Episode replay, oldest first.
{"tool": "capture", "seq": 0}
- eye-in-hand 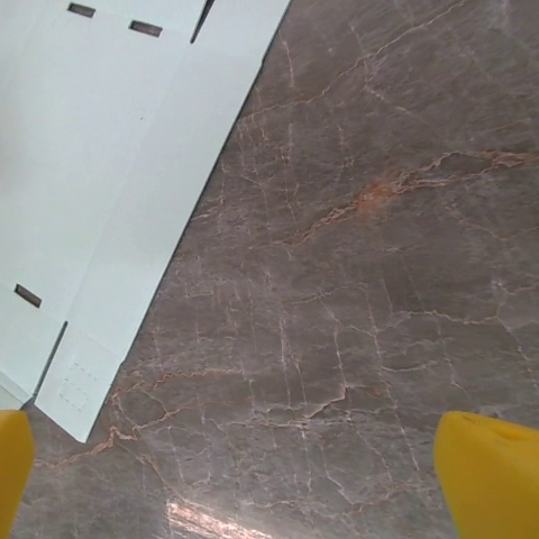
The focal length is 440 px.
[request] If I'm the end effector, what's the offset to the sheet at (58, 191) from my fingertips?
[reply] Roughly 89 millimetres to the left, 8 millimetres up and 150 millimetres forward.
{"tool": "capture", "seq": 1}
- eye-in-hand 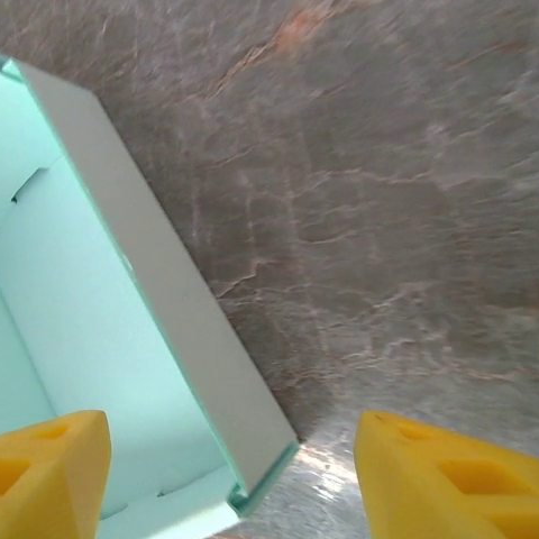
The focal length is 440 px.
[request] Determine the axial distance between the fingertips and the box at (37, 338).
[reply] 95 millimetres along the approach axis.
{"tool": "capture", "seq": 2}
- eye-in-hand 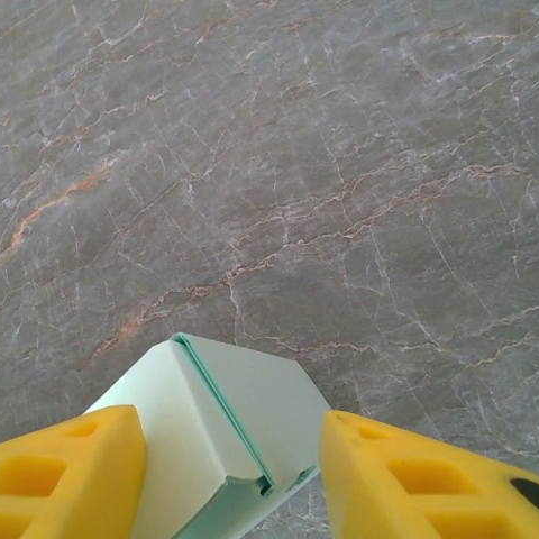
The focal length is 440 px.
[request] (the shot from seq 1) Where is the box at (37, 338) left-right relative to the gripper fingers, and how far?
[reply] Looks like 88 millimetres to the left.
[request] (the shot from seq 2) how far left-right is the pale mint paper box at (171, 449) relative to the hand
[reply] My estimate is 13 millimetres to the left.
